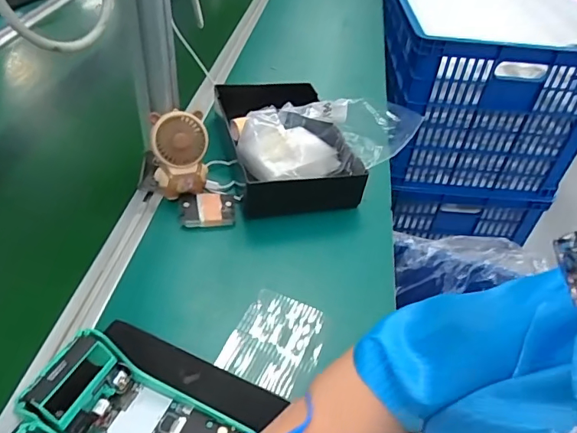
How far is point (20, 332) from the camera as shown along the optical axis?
0.686 metres

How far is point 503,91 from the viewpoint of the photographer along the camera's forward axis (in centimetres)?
96.4

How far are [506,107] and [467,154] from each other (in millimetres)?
138

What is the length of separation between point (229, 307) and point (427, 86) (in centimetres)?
63.2

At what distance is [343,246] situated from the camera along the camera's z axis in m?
0.647

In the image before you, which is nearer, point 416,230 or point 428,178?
point 428,178

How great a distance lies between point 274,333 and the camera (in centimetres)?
48.2

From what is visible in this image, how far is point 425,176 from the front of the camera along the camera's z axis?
1149 millimetres

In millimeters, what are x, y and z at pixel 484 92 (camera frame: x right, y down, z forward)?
(399, -253, 968)

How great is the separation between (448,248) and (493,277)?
8.0cm

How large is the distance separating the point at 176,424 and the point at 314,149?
38.3cm

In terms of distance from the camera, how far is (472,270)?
0.753 m

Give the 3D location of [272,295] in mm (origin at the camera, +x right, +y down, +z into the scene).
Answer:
(-18, 85, 509)

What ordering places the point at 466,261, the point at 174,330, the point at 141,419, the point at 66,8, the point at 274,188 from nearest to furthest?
the point at 141,419 < the point at 274,188 < the point at 174,330 < the point at 466,261 < the point at 66,8

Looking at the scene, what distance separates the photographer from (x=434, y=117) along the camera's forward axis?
102.0 centimetres

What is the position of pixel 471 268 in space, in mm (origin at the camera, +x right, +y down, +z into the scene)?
(290, 82, 753)

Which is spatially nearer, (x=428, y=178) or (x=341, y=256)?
(x=341, y=256)

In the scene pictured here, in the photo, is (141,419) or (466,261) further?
(466,261)

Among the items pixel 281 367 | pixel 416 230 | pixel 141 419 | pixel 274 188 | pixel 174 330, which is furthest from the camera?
pixel 416 230

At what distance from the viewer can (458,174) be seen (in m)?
1.126

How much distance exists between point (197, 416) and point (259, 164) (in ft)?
1.047

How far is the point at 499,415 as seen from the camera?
25.2 centimetres

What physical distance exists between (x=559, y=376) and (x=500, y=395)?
38 millimetres
